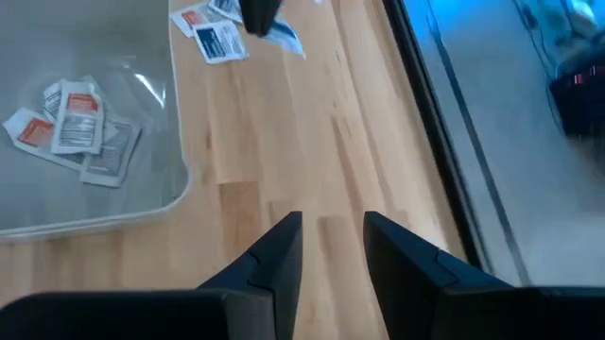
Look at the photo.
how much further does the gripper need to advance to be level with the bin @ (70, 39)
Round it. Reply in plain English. Roughly 0.19 m.
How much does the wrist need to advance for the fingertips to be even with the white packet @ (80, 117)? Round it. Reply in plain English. About 0.15 m.
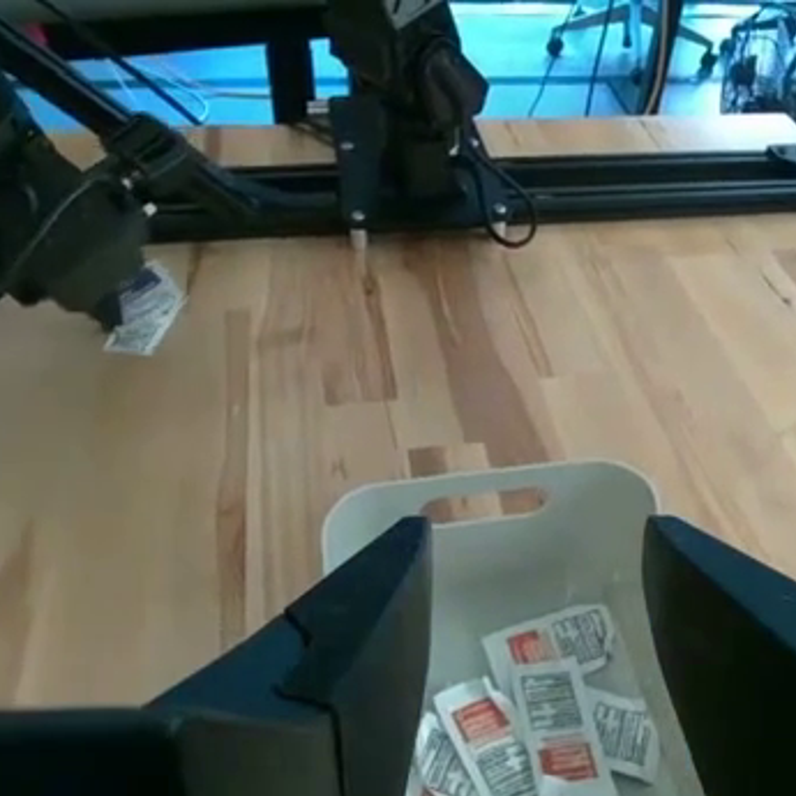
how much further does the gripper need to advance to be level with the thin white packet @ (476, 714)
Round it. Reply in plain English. Roughly 0.15 m.
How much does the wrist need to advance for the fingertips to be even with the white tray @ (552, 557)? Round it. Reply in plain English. About 0.21 m.
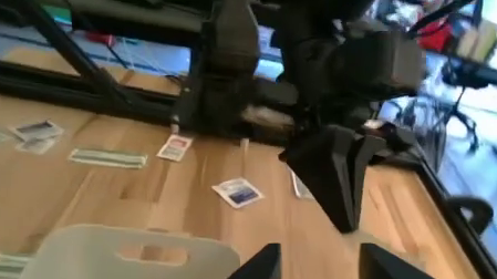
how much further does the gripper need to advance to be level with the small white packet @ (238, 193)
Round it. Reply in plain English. Roughly 0.34 m.
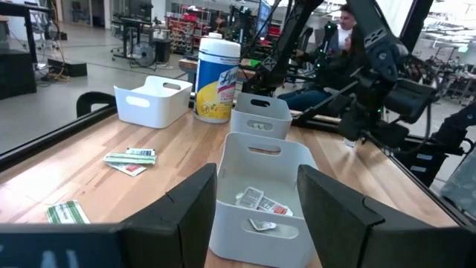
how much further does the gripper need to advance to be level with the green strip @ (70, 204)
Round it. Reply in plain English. Roughly 0.18 m.
